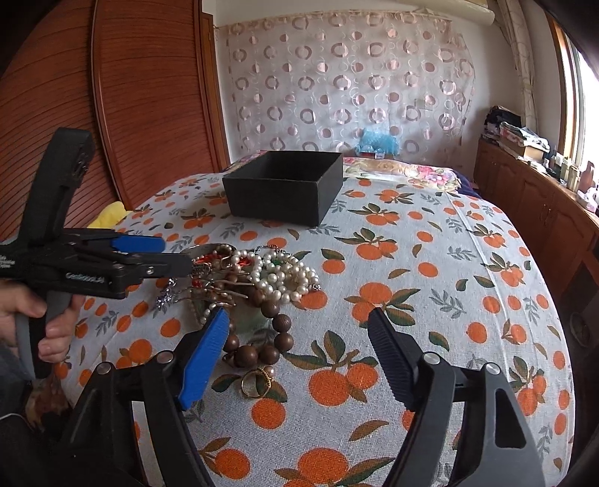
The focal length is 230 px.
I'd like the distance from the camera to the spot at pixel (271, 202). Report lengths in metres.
Roughly 0.266 metres.
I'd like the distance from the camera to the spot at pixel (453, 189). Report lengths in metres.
Roughly 1.006 metres.
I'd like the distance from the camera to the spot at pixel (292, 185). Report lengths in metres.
Roughly 0.240 metres.
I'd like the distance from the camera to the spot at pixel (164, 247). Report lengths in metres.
Roughly 0.223 metres.
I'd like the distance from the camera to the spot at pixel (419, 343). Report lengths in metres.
Roughly 0.141 metres.
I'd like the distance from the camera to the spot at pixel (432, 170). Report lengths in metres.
Roughly 1.166 metres.
